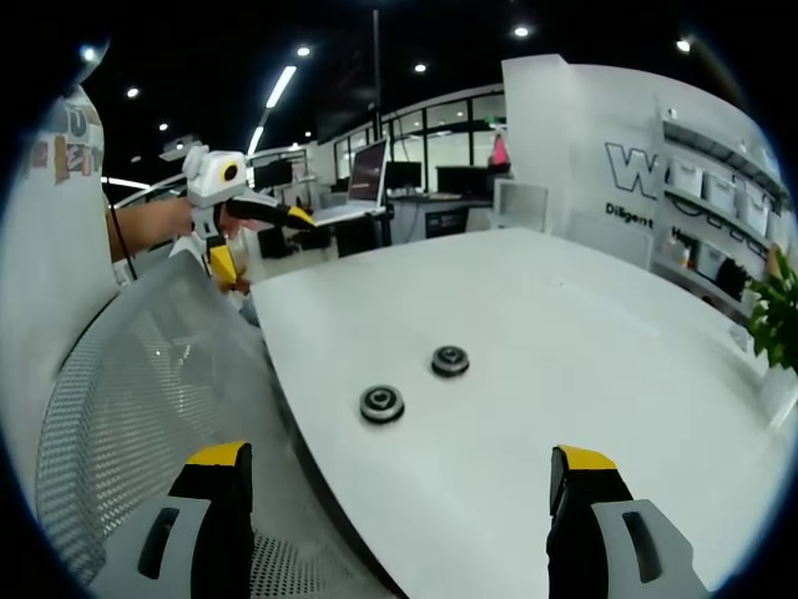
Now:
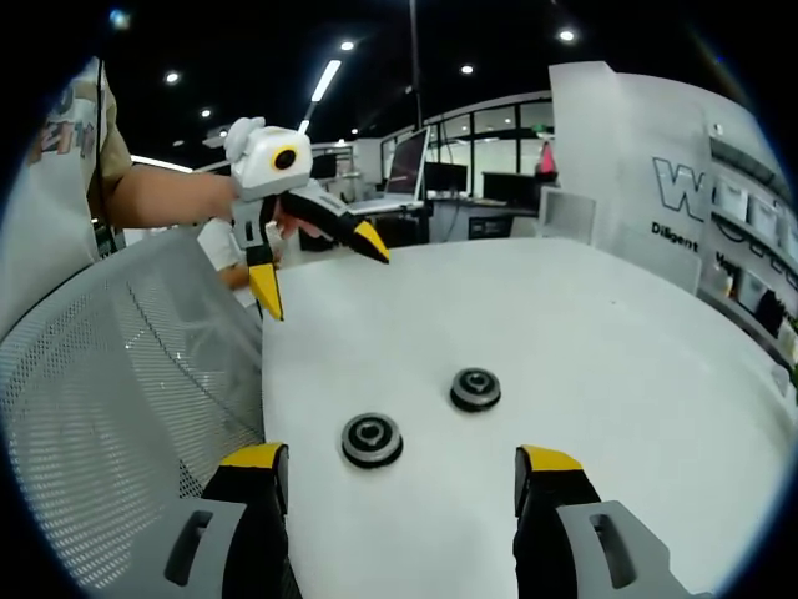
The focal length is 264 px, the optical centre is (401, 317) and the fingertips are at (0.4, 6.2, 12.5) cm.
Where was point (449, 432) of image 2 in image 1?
[435, 393]
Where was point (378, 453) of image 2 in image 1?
[389, 411]
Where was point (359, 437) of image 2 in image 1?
[373, 401]
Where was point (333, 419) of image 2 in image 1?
[346, 395]
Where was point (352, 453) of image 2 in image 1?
[368, 413]
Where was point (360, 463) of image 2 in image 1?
[375, 420]
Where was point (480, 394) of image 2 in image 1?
[454, 364]
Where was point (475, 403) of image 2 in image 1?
[451, 370]
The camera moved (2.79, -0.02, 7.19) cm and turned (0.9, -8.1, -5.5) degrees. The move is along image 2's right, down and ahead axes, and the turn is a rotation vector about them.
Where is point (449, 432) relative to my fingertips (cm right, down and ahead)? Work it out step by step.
In image 1: (435, 393)
Lens distortion: too large to triangulate
Estimated depth: about 19.1 cm
Right of the camera: about 3.7 cm
Down from the camera: about 9.0 cm
Offset = (right, down, depth) - fingertips = (3.7, 9.0, 19.1) - (0.4, 6.2, 12.5) = (3.3, 2.8, 6.6) cm
Would the fingertips close on that exact spot? no
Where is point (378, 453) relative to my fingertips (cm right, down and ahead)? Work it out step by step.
In image 1: (389, 411)
Lens distortion: small
Without the rotation = (389, 411) rotated by (-0.9, 8.1, 5.5) degrees = (417, 416)
Parallax in x = 417 - 378 = 39 px
Pixels from centre = 417 - 401 = 16 px
Depth = (focal length * move right - pixels from centre * move ahead) / parallax = (264 * 2.79 - 16 * 7.19) / 39 = (736.56 - 115.04) / 39 = 621.52 / 39 = 15.9 cm
Right of the camera: about -1.6 cm
Down from the camera: about 9.1 cm
Offset = (right, down, depth) - fingertips = (-1.6, 9.1, 15.9) - (0.4, 6.2, 12.5) = (-2.0, 2.9, 3.4) cm
Would the fingertips close on that exact spot? no
